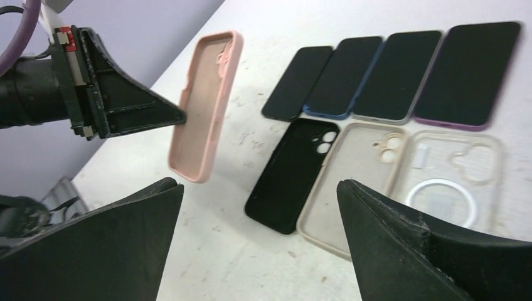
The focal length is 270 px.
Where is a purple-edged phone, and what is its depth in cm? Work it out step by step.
Pixel: (455, 105)
Edges: (435, 61), (500, 83)
Apparent size = √((500 − 435)² + (83 − 61)²) = 69 px
Physical size ≈ 7.0 cm
Depth = focal length × physical size / apparent size = 270 × 7.0 / 69 = 27.4 cm
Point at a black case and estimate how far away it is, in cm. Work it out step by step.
Pixel: (283, 186)
Edges: (266, 225), (314, 119)
Apparent size = √((314 − 266)² + (225 − 119)²) = 116 px
Physical size ≈ 15.3 cm
Depth = focal length × physical size / apparent size = 270 × 15.3 / 116 = 35.6 cm
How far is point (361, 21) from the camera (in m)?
0.44
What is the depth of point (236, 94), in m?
0.51
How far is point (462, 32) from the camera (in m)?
0.33
